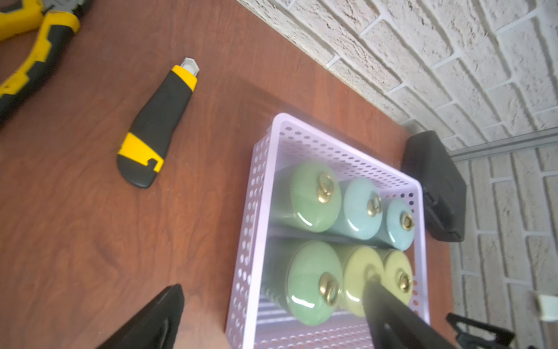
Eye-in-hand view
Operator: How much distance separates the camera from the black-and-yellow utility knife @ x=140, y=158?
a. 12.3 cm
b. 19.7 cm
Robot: b.
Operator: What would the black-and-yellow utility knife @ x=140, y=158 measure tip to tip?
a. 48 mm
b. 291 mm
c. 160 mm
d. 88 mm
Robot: c.
